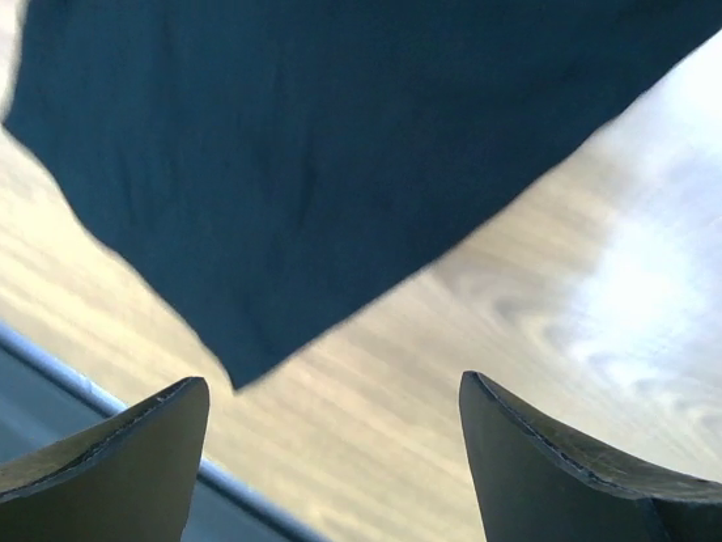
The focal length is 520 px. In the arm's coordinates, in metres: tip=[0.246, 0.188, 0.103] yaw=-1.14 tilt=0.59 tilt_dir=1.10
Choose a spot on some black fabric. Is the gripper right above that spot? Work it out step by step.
Black fabric: pixel (276, 156)
Spot straight below the gripper: (410, 291)
Error right in the picture ≈ -0.056 m
Error up in the picture ≈ 0.053 m
Picture right, in the arm's axes = (cos(yaw), sin(yaw)) = (cos(-1.14), sin(-1.14)) = (0.418, -0.909)
Picture up, in the arm's axes = (-sin(yaw), cos(yaw)) = (0.909, 0.418)
Move = error right × picture right + error up × picture up = -0.056 × (0.418, -0.909) + 0.053 × (0.909, 0.418) = (0.025, 0.073) m
Goal = tip + move = (0.246, 0.188) + (0.025, 0.073) = (0.271, 0.261) m
Distance to move = √(0.025² + 0.073²) = 0.077 m
Lined up (within 0.02 m)? 0.077 ≥ 0.02, so no
